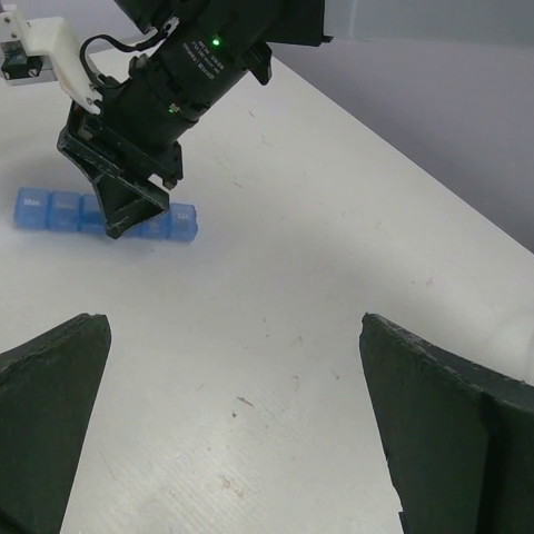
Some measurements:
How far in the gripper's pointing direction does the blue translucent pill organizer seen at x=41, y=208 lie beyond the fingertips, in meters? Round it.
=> 0.22 meters or so.
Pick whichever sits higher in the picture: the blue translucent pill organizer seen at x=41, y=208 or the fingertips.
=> In the picture, the blue translucent pill organizer seen at x=41, y=208 appears higher than the fingertips.
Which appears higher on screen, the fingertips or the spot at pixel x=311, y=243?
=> The spot at pixel x=311, y=243 is higher in the picture.
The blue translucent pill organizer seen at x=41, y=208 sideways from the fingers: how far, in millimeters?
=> Maybe 179 millimeters left.
